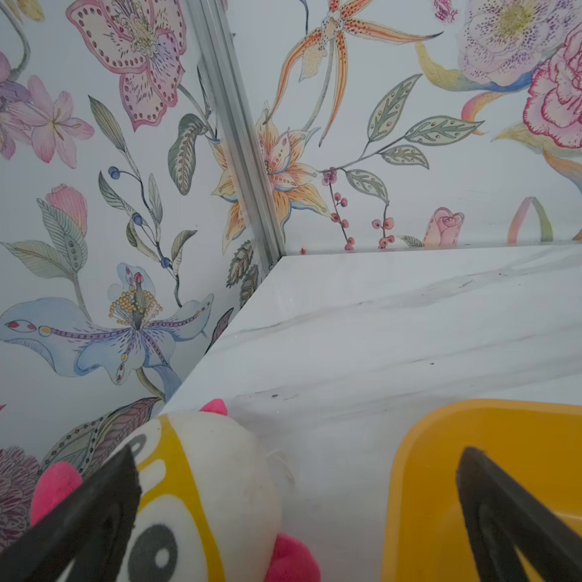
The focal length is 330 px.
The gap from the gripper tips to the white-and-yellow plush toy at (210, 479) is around 8.6 cm.
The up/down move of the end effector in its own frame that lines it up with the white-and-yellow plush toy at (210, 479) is 6.3 cm down.
